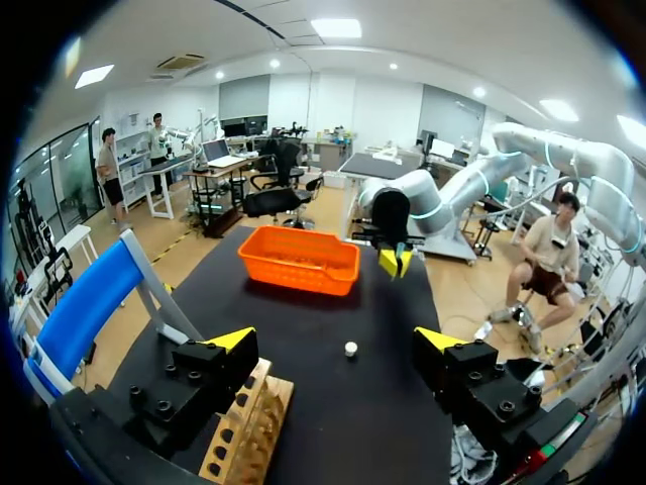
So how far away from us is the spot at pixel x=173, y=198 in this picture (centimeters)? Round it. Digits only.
296

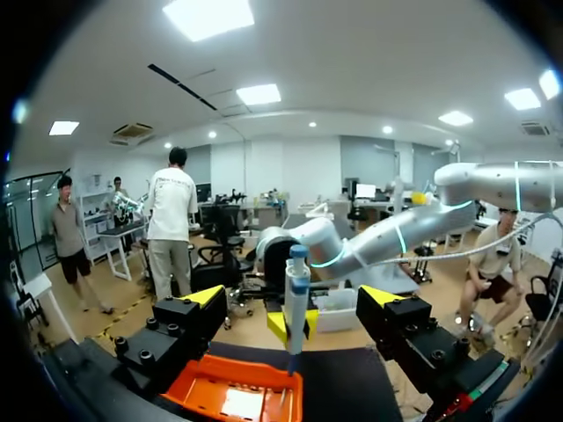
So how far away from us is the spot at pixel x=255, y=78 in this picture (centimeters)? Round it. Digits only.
188

